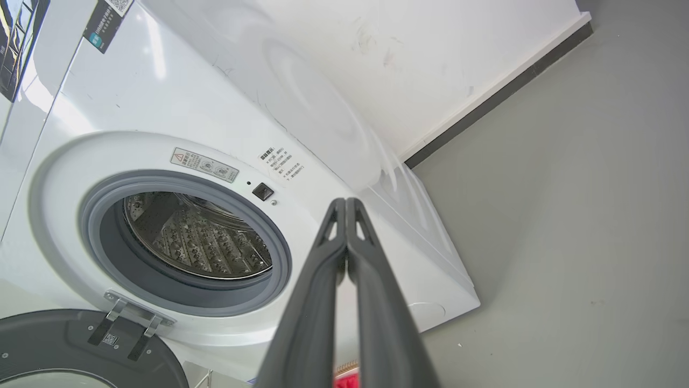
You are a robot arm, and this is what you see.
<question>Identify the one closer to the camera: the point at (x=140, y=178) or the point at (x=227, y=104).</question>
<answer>I'd say the point at (x=227, y=104).</answer>
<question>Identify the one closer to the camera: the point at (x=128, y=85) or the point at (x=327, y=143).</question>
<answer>I'd say the point at (x=128, y=85).</answer>
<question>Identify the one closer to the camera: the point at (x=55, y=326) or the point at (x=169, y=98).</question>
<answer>I'd say the point at (x=169, y=98).</answer>
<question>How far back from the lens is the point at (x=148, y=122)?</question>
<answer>292 millimetres or so.</answer>
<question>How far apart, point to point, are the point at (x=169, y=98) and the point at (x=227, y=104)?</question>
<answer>The distance is about 62 millimetres.</answer>
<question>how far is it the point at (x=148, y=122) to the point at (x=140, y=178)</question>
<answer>Best guess: 101 millimetres.</answer>
